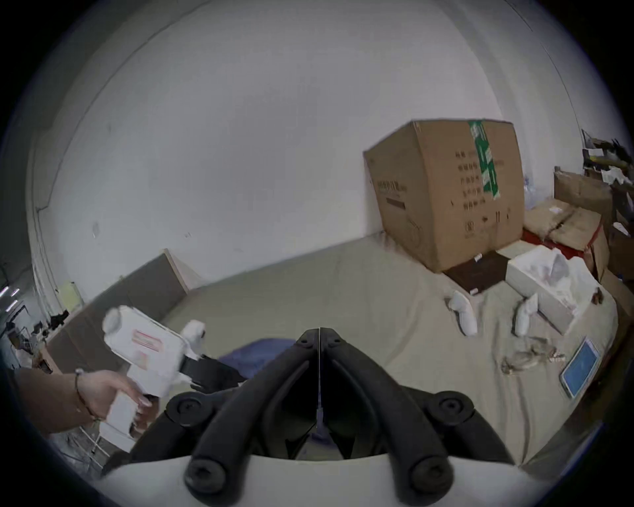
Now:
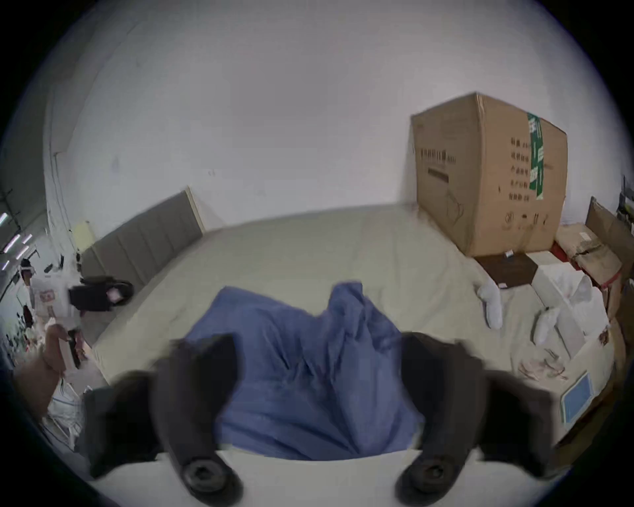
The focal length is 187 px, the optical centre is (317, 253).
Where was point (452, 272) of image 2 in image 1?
[422, 293]
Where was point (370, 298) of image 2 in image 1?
[345, 336]
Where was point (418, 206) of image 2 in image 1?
[385, 234]
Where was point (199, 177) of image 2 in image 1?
[176, 238]
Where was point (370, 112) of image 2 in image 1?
[324, 155]
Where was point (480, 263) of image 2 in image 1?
[449, 276]
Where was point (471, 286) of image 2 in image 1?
[442, 301]
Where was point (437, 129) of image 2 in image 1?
[386, 160]
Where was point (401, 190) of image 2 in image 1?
[366, 222]
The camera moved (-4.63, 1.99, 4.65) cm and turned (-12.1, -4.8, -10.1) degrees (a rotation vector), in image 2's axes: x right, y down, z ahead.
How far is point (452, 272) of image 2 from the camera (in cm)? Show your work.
Match in image 1: (422, 293)
Lens distortion: too large to triangulate
Depth ~ 43.7 cm
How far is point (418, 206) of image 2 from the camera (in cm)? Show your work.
Match in image 1: (385, 234)
Lens distortion: too large to triangulate
Depth ~ 89.3 cm
